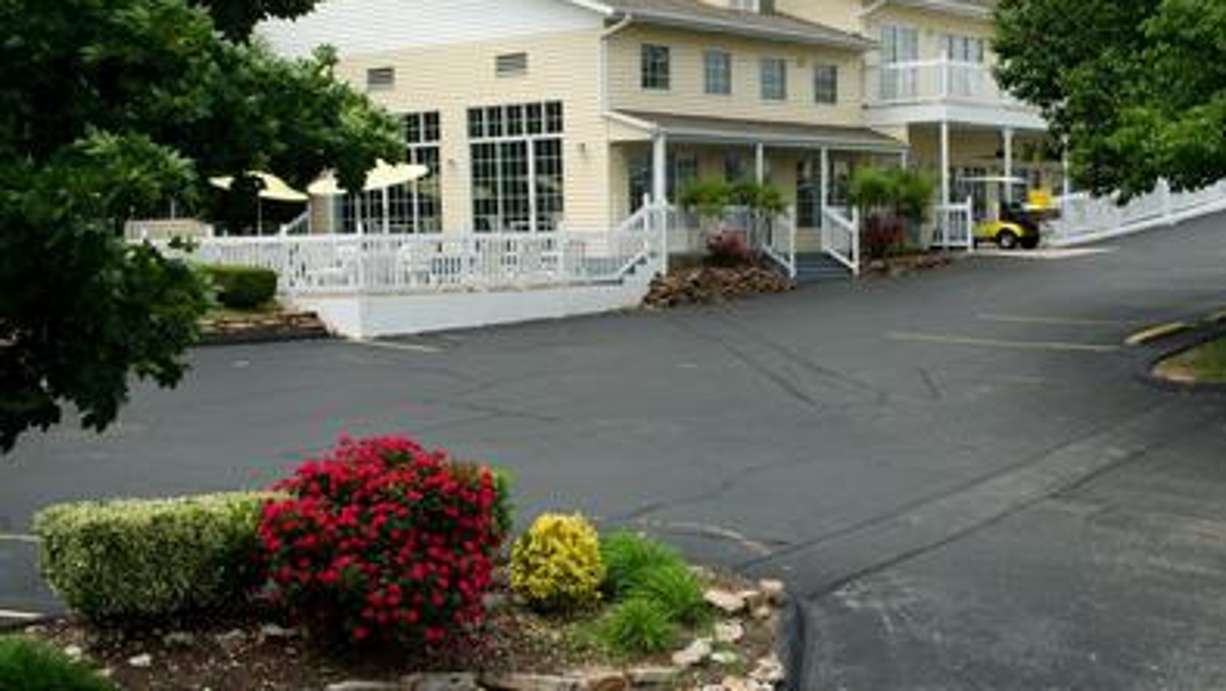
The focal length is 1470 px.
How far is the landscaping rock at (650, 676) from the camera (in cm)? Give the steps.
Endpoints: (627, 674), (680, 671)
Physical size ~ 25.3 cm
Size in the image = sqrt((680 - 627)**2 + (674 - 671)**2) = 53 px
Depth = focal length * physical size / size in the image = 1470 * 25.3 / 53 = 701.7 cm
